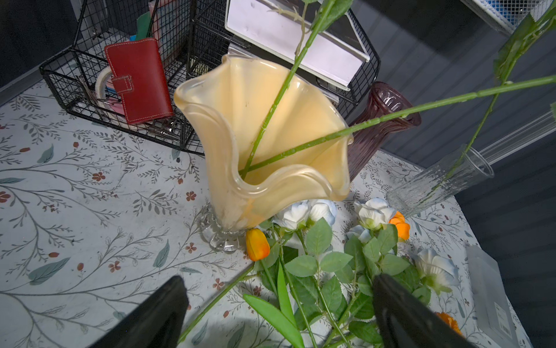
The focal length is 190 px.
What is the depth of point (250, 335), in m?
0.26
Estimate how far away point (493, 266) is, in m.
0.51
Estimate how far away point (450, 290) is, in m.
0.38
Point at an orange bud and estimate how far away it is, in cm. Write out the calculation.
Pixel: (258, 244)
Opposite edges: (246, 248), (266, 239)
Size in the image = √((266 − 246)² + (248 − 239)²) = 22 px
Actual size ≈ 3.1 cm
Depth = focal length × actual size ÷ size in the image = 190 × 3.1 ÷ 22 = 26.8 cm
